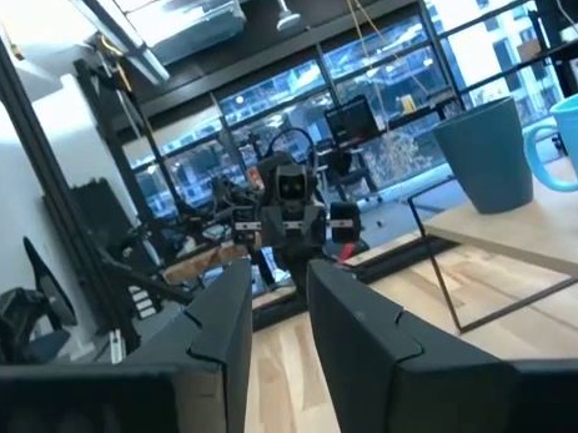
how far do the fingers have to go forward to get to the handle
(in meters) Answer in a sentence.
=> The remaining forward travel before the fingers are even with the handle is 0.227 metres.
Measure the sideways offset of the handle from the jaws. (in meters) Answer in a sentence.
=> The lateral offset of the handle from the gripper fingertips is 0.236 metres to the right.
